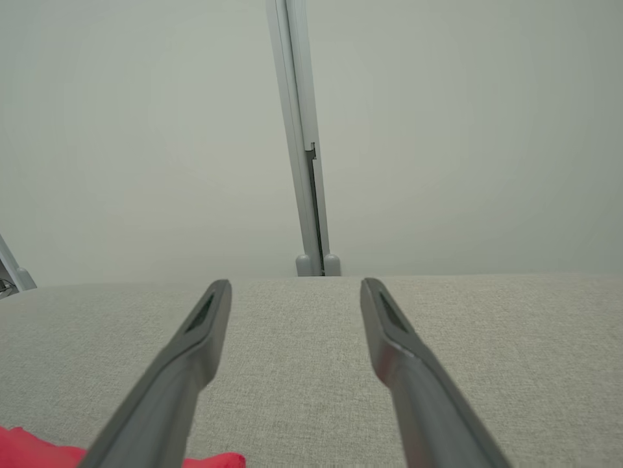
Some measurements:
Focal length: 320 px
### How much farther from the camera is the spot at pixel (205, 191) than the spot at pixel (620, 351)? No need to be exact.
About 20 in

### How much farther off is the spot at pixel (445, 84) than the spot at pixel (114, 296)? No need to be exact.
About 5 in

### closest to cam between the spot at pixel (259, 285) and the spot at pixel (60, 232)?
The spot at pixel (259, 285)

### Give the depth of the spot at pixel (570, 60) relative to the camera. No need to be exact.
About 22 in

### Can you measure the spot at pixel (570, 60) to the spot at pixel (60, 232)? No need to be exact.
About 49 in

